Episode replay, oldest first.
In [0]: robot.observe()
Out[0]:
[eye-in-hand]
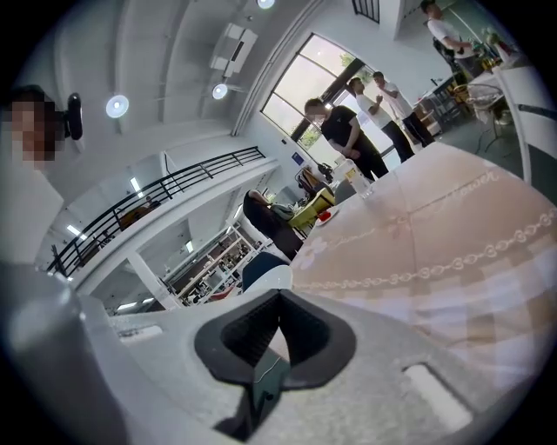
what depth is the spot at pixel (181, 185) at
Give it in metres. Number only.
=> 2.87
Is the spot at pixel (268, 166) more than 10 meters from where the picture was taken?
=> nope
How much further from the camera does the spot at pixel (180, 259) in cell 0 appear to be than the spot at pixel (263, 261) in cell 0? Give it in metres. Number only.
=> 2.60
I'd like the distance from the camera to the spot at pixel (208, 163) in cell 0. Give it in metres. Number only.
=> 3.48
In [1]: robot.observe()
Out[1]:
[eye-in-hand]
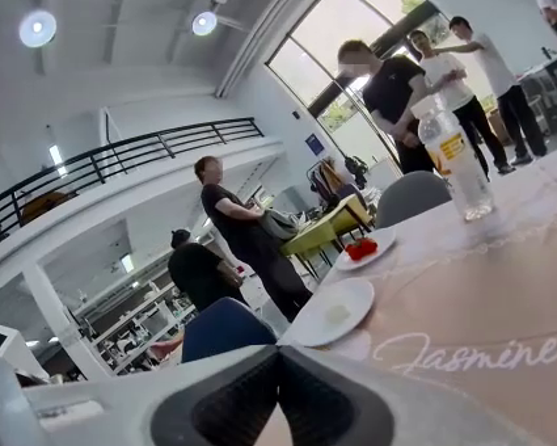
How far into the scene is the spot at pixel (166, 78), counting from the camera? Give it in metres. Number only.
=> 3.72
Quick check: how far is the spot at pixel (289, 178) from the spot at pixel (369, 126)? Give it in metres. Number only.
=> 2.14
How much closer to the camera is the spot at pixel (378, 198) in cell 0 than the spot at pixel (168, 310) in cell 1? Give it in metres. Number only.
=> 1.79
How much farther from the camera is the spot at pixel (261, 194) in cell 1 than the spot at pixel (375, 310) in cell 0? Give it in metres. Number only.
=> 5.22
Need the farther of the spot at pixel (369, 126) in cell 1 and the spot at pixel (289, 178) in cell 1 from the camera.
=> spot at pixel (289, 178) in cell 1
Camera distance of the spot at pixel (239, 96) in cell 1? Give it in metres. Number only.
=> 4.67
